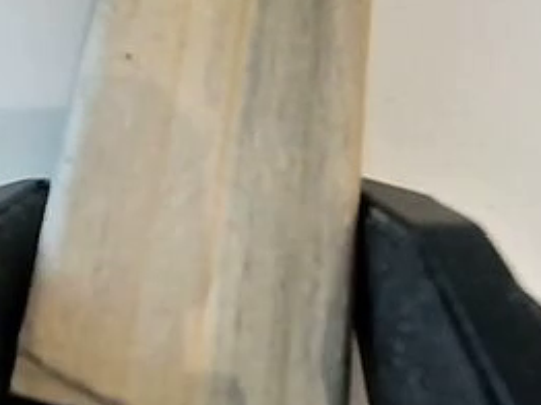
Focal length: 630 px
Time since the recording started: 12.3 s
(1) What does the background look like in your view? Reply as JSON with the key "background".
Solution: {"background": "plain, pale and blurry"}
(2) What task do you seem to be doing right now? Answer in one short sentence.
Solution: I seem to be gripping or handling a wooden piece.
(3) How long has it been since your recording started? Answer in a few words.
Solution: 12.3 seconds
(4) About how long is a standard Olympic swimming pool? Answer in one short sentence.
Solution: A standard Olympic swimming pool is 50 metres long.
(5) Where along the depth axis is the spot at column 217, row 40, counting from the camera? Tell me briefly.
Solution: Around 9.3 centimeters.
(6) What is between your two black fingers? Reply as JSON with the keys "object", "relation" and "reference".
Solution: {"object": "wooden piece", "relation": "between", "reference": "two black gripper fingers"}
